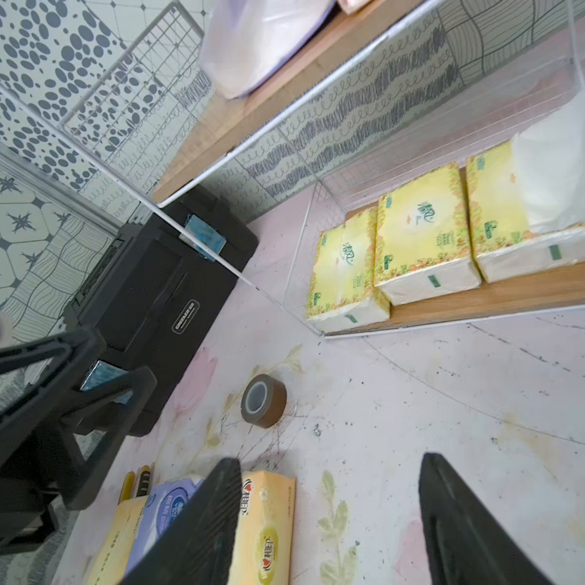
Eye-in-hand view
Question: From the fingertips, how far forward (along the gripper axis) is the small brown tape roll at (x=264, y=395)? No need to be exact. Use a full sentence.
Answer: The approach-axis offset between the TCP and the small brown tape roll at (x=264, y=395) is 24 centimeters.

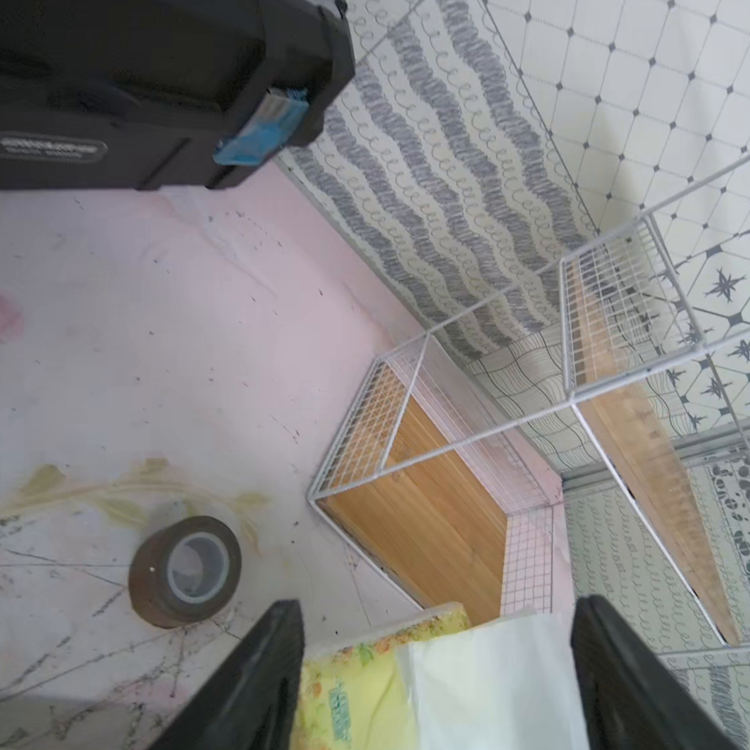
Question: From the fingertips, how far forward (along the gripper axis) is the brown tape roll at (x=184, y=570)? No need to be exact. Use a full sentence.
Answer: The approach-axis offset between the TCP and the brown tape roll at (x=184, y=570) is 12 centimeters.

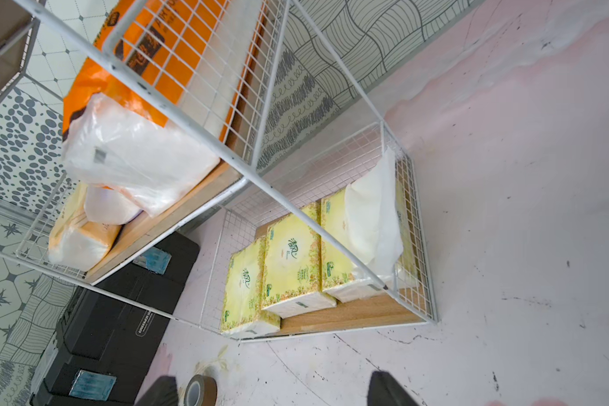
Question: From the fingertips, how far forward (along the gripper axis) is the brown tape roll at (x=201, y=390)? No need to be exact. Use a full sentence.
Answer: The approach-axis offset between the TCP and the brown tape roll at (x=201, y=390) is 24 centimeters.

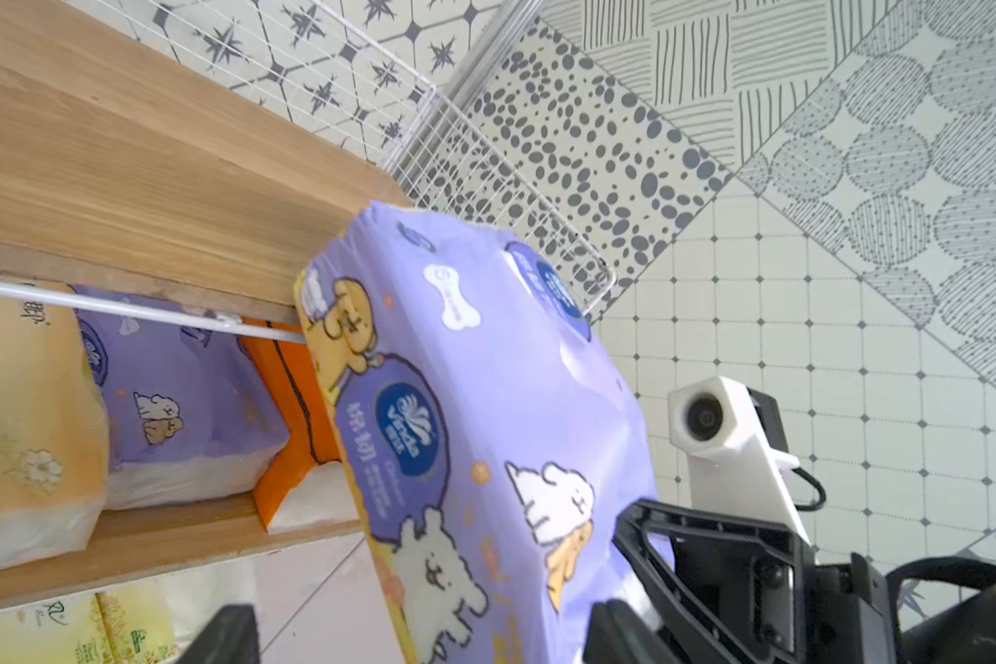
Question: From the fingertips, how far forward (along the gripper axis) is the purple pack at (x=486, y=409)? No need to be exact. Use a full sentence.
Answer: The approach-axis offset between the TCP and the purple pack at (x=486, y=409) is 7 centimeters.

